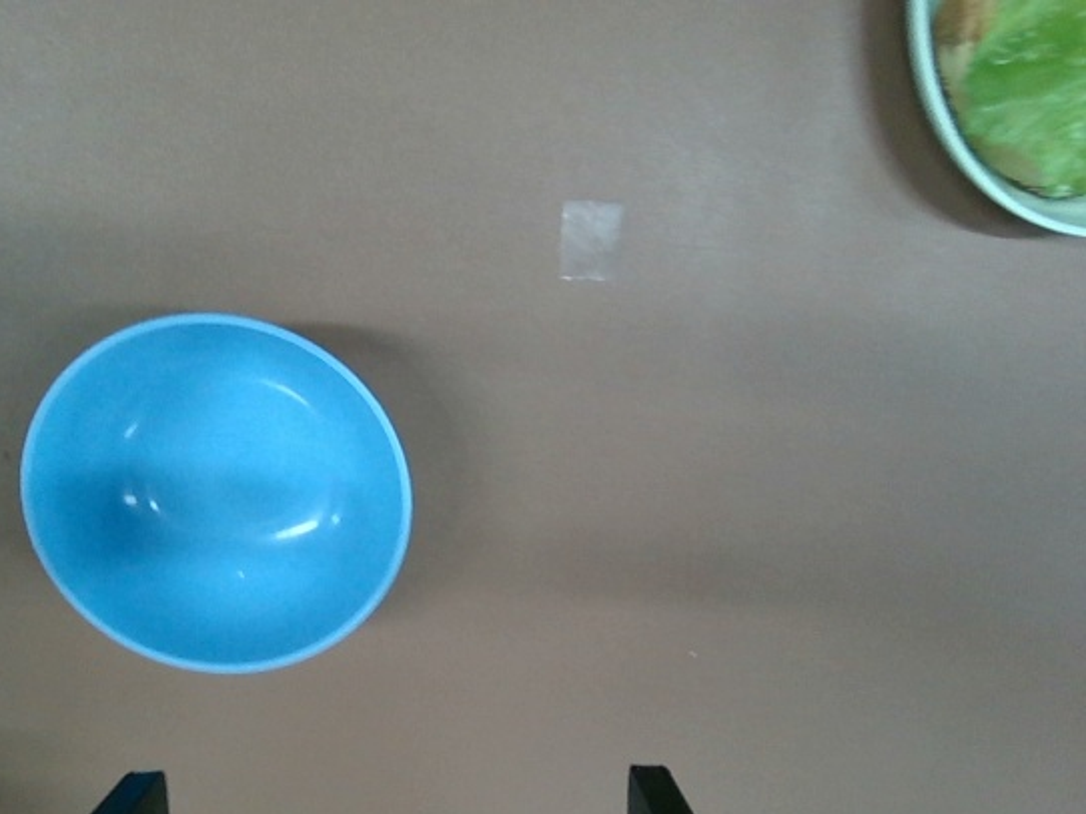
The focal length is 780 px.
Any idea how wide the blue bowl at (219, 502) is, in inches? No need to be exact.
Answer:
About 5in.
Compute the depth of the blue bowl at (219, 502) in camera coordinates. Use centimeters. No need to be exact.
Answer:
Looks like 32cm.
